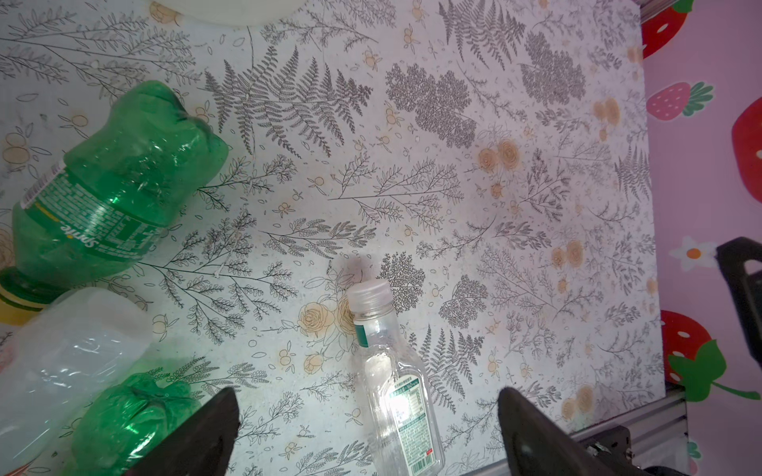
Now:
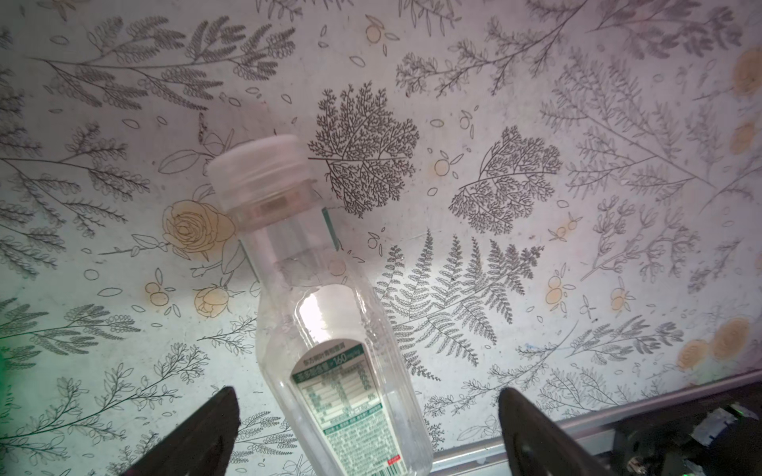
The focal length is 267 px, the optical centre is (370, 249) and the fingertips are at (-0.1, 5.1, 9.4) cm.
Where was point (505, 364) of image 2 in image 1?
[470, 413]
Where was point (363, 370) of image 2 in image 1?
[418, 392]
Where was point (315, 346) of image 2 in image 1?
[400, 377]
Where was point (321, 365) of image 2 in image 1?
[401, 388]
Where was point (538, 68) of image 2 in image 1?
[474, 250]
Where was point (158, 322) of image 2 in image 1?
[280, 376]
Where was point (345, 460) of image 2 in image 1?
[407, 450]
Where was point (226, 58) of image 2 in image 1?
[345, 237]
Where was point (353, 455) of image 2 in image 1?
[411, 446]
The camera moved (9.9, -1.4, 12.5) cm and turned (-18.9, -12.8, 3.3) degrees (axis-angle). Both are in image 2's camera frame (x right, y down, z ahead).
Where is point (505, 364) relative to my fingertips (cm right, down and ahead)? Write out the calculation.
In image 1: (470, 413)
Lens distortion: small, but non-square pixels can throw off triangulation
Depth by eye ≈ 19.8 cm
Right of the camera ≈ 10.1 cm
Down from the camera ≈ 7.9 cm
Offset = (right, down, depth) - fingertips = (10.1, 7.9, 19.8) - (-0.1, 5.1, 9.4) = (10.2, 2.8, 10.4) cm
Is that point where the fingertips would close? no
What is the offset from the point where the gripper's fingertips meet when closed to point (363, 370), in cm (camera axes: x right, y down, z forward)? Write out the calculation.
In image 1: (418, 392)
Lens distortion: small
Without the rotation = (418, 392) rotated by (18.9, 12.8, -3.3) degrees = (480, 294)
Shift in x = 480 - 363 = 117 px
Pixels from centre = 480 - 370 = 110 px
Depth = (focal length · move right - pixels from centre · move ahead) / shift = (267 · 9.9 - 110 · 12.5) / 117 = (2643.3 - 1375) / 117 = 1268.3 / 117 = 10.8 cm
Right of the camera ≈ -0.3 cm
Down from the camera ≈ 4.5 cm
Offset = (right, down, depth) - fingertips = (-0.3, 4.5, 10.8) - (-0.1, 5.1, 9.4) = (-0.2, -0.6, 1.4) cm
Is that point where the fingertips would close? maybe
